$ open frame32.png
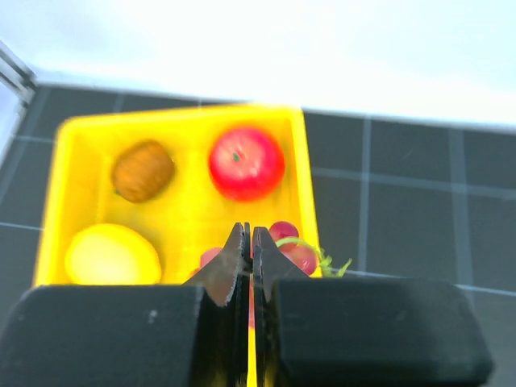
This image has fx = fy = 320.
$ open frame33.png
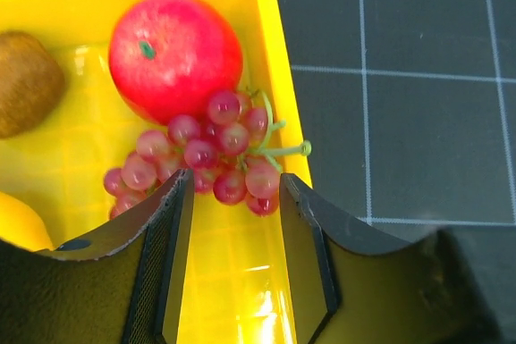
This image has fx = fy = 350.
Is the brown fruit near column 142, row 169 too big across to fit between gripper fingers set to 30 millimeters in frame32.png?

Yes.

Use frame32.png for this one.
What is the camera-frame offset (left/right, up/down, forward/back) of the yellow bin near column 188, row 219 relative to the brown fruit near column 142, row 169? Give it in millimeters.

43 millimeters to the right, then 53 millimeters down, then 23 millimeters forward.

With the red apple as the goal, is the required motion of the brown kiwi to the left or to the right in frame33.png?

Right.

